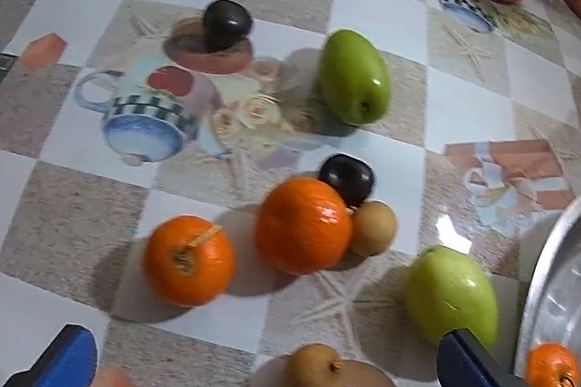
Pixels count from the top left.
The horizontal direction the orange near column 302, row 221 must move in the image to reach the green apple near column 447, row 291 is right.
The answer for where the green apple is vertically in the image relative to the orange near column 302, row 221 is down.
